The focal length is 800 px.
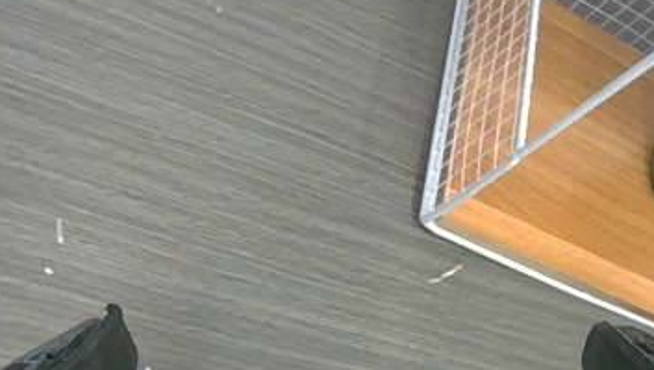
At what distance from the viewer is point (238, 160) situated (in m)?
0.381

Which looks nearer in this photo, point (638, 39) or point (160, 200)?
point (160, 200)

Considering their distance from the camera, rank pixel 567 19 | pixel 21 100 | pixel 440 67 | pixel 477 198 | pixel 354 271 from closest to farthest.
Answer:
pixel 21 100 → pixel 354 271 → pixel 477 198 → pixel 440 67 → pixel 567 19

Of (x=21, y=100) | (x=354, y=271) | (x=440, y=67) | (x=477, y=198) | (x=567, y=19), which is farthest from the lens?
(x=567, y=19)

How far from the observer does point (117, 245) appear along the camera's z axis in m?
0.340

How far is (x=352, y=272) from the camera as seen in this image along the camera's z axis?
38.2 centimetres

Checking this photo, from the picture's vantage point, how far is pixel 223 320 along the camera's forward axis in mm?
345

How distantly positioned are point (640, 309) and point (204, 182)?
257mm

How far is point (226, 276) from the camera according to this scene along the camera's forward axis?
1.164ft

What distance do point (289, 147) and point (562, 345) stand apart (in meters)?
0.180

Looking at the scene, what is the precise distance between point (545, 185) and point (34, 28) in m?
0.272

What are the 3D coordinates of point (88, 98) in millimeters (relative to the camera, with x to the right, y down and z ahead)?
(-104, -37, 362)

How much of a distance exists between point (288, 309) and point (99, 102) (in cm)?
12.4

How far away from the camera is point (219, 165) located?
37.6 cm

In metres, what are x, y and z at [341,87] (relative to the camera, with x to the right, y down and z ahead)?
(0.009, -0.051, 0.426)

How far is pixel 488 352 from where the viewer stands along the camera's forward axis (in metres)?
0.397

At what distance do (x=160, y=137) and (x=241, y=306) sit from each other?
8.5 cm

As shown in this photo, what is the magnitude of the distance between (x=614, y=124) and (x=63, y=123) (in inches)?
12.73

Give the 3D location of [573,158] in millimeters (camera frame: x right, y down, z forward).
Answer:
(145, -16, 465)

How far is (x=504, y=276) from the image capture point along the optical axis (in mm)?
421

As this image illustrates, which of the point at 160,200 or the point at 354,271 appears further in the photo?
the point at 354,271

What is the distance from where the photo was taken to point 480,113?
0.444m

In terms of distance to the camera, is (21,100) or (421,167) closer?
(21,100)
